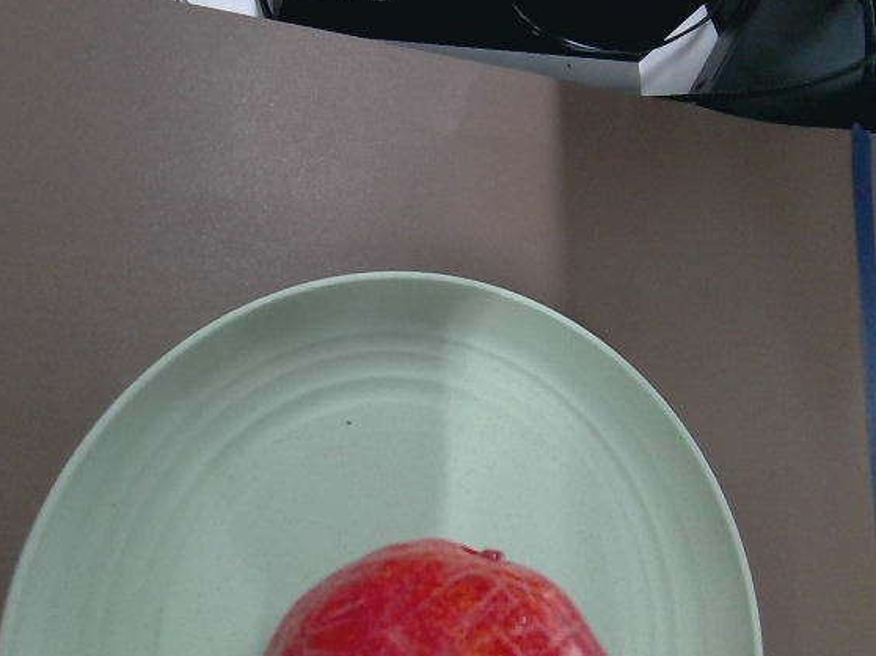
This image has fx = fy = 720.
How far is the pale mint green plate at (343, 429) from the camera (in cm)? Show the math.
Actual size ≈ 20.7 cm
Opposite edges: (60, 476), (713, 476)
Size in pixels = 713 − 60 = 653 px
Distance from the camera = focal length × actual size / size in pixels = 720 × 20.7 / 653 = 22.8 cm
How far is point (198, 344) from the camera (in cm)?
21.3
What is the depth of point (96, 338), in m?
0.24
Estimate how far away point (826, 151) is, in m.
0.34
